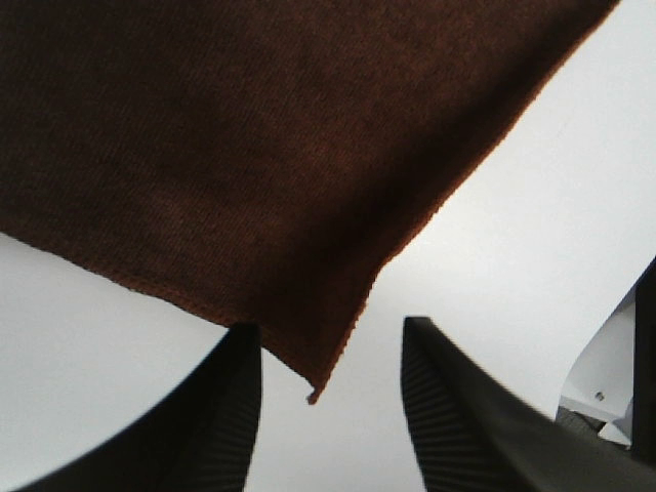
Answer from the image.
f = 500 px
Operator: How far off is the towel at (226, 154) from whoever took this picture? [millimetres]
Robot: 147
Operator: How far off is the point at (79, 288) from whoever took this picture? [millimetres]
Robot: 152
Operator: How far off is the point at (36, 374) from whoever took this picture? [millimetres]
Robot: 159
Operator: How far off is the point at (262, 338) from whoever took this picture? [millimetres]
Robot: 169
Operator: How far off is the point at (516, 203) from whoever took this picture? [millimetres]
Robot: 185
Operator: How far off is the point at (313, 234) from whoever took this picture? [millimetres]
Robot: 165
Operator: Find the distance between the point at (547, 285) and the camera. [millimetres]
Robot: 207
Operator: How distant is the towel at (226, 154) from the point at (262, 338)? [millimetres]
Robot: 63
